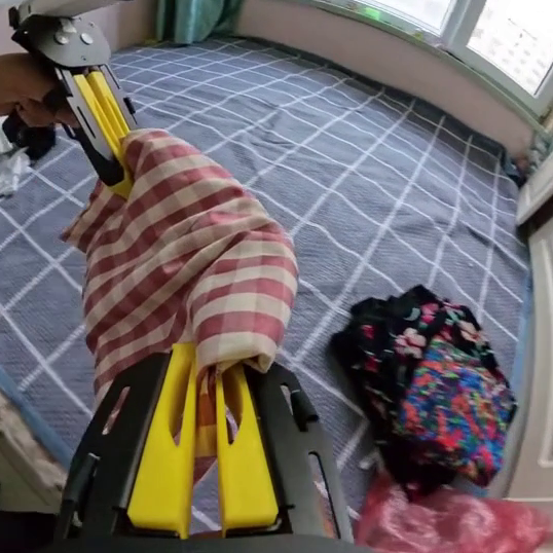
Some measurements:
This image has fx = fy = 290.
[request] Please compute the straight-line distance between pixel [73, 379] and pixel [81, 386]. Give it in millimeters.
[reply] 22 mm
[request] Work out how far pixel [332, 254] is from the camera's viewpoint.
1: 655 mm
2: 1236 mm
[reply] 1: 655 mm
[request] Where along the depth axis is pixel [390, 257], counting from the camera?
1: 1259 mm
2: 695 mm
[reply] 2: 695 mm
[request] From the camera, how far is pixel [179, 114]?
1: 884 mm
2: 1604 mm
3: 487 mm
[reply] 1: 884 mm
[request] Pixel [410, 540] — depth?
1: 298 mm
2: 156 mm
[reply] 1: 298 mm
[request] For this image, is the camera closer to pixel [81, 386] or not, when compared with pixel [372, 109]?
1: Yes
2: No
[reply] 1: Yes
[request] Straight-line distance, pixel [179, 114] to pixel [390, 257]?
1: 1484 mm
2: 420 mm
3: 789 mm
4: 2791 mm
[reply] 3: 789 mm
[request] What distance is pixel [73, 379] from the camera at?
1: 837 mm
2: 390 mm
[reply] 2: 390 mm
